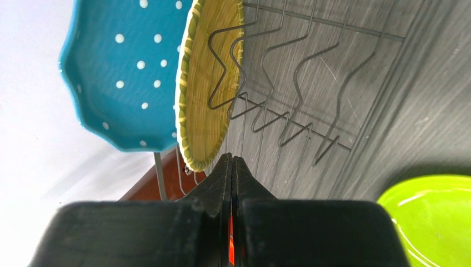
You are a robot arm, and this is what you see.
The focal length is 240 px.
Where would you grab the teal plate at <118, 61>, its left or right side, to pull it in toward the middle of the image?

right

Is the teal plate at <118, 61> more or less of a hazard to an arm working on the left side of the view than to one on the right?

more

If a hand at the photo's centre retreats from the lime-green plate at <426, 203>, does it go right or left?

left

